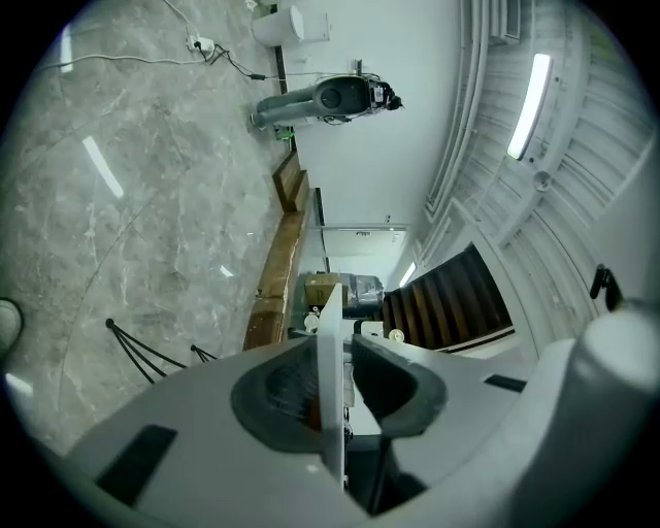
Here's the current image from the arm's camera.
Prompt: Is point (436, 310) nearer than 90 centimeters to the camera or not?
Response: No.

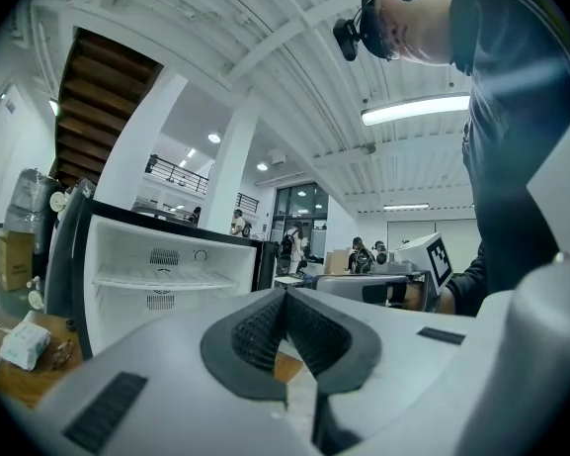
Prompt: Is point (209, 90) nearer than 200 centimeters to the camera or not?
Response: Yes.

